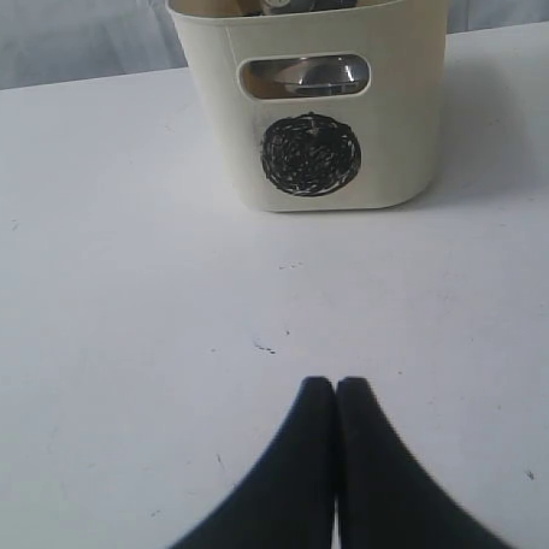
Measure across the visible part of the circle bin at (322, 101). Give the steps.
Real size ≈ 15.2 cm
Opposite edges: (206, 105), (440, 105)
Size in the image = 440 − 206 = 234 px
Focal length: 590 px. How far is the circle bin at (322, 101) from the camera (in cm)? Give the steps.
Distance from the camera = focal length × real size / size in the image = 590 × 15.2 / 234 = 38.3 cm
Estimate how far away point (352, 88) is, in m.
0.362
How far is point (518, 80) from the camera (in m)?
0.563
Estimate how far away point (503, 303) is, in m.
0.338
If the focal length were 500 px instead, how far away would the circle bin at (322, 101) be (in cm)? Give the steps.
Distance from the camera = focal length × real size / size in the image = 500 × 15.2 / 234 = 32.5 cm
